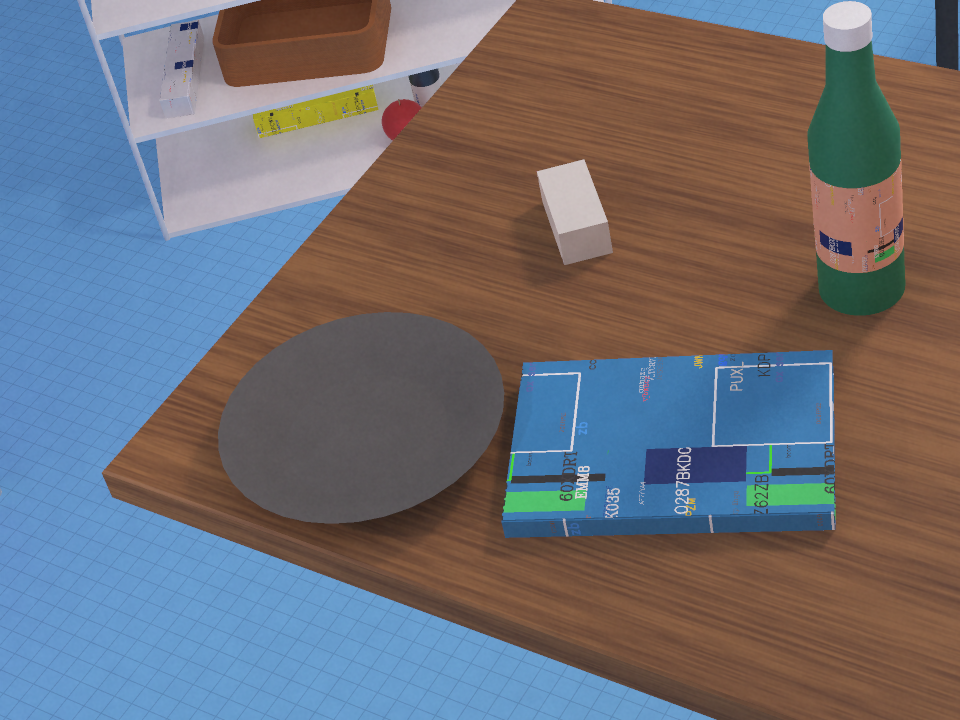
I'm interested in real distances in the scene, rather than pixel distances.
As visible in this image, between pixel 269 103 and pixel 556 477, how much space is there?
1.657 metres

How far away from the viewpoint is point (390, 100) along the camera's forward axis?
3.156 meters

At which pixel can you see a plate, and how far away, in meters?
(361, 417), 1.425 meters

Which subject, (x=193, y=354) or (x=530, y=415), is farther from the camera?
(x=193, y=354)

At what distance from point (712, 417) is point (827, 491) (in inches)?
3.97

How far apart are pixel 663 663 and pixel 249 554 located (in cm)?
136.7

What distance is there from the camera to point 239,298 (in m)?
2.895

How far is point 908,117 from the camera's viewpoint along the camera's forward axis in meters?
1.564

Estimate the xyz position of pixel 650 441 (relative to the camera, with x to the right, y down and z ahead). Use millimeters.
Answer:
(112, 54, 1345)

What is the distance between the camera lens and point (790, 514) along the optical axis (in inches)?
50.47

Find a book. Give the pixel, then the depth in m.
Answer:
(673, 446), 1.339 m

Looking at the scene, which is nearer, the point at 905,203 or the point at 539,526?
the point at 539,526

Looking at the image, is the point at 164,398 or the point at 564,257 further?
the point at 164,398

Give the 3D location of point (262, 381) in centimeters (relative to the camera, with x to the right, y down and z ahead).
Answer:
(-15.3, 1.5, 144.5)

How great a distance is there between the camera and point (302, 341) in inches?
57.62

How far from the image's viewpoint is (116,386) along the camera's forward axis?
2.806 m

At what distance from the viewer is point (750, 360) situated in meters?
1.383

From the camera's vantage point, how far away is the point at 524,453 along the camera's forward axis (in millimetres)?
1357

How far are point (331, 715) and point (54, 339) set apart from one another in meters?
0.829
